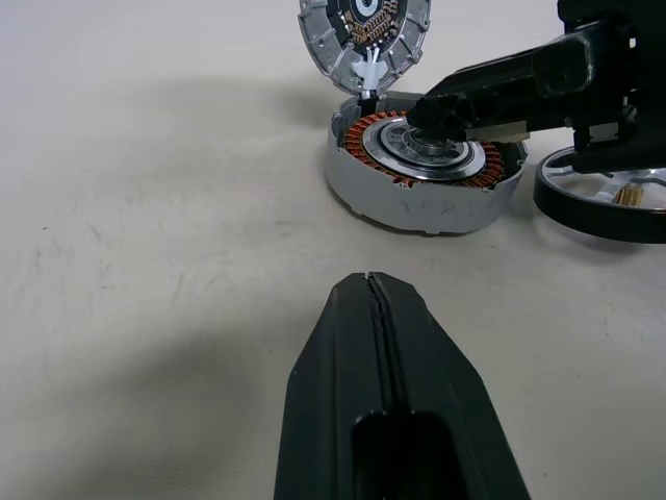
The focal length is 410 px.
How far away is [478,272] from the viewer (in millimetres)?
176

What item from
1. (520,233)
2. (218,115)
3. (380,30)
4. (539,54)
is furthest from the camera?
(218,115)

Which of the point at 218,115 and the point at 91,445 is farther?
the point at 218,115

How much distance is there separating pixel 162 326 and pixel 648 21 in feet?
0.590

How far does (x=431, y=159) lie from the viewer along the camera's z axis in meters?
0.191

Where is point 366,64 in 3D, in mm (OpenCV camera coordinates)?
(19, -99, 219)

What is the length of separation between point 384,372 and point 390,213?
0.401 feet

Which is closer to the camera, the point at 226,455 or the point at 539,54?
the point at 226,455

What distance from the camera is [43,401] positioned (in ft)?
0.398

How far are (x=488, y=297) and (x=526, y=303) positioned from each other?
1.5cm

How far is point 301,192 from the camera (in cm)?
20.6

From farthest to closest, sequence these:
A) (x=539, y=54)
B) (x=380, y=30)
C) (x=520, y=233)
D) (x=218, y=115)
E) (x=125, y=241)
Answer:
(x=218, y=115), (x=380, y=30), (x=520, y=233), (x=125, y=241), (x=539, y=54)

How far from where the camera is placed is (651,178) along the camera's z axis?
183mm

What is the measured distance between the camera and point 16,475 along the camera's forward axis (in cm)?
10.7

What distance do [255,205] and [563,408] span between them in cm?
14.7

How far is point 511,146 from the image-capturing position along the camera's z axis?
0.202 meters

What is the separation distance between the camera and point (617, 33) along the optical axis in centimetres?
12.6

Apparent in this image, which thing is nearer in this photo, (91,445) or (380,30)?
(91,445)

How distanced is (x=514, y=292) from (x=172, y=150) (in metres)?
0.185

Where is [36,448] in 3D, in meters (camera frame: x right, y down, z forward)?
(-0.081, 0.055, 0.112)

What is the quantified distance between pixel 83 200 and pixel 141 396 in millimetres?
108

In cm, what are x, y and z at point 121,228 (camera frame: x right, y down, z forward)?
(-9.1, -0.9, 17.7)

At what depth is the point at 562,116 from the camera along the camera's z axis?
14.6 centimetres
